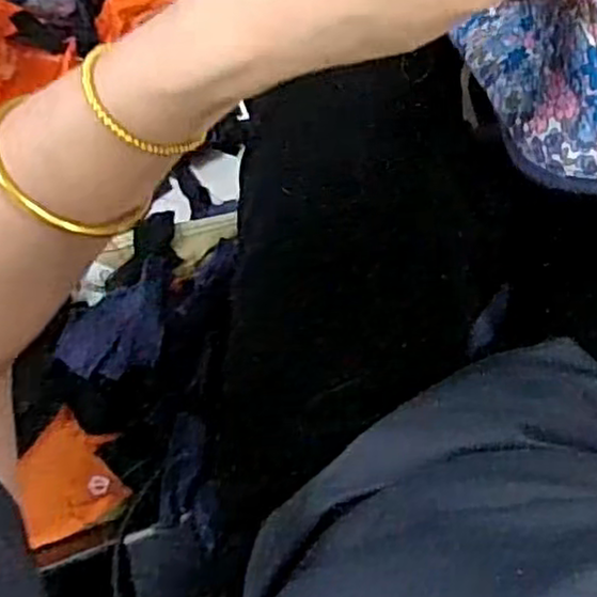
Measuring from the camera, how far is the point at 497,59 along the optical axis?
11.03 inches

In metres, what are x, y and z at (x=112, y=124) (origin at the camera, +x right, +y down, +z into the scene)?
(-0.054, -0.053, 0.220)

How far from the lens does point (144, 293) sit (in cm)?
50.0

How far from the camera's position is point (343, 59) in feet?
0.649

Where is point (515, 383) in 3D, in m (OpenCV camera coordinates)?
(0.123, 0.045, 0.406)

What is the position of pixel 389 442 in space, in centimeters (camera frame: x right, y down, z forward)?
(5.3, 7.4, 41.4)

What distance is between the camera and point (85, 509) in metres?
0.558

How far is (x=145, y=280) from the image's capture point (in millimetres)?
502

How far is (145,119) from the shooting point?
0.218 meters

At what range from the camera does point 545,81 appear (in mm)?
251

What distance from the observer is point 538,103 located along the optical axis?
248mm

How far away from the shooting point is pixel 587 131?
8.91 inches

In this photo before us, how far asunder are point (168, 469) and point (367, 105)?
27.7 centimetres
